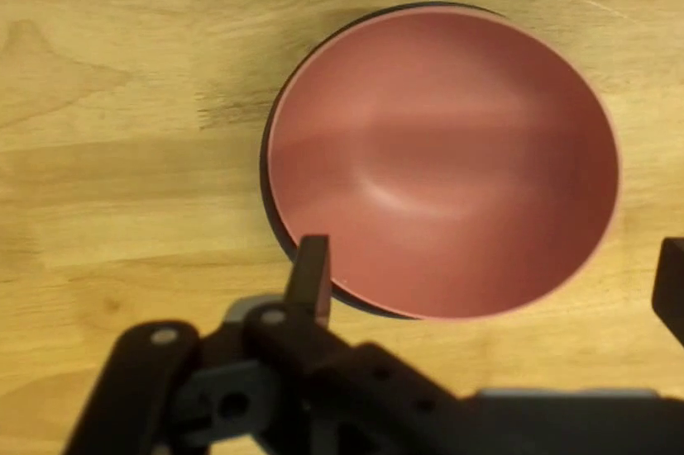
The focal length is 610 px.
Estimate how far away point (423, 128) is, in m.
0.363
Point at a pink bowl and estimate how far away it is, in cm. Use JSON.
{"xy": [443, 160], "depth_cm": 37.0}
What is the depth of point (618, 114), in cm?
38.5
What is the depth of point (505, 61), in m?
0.323
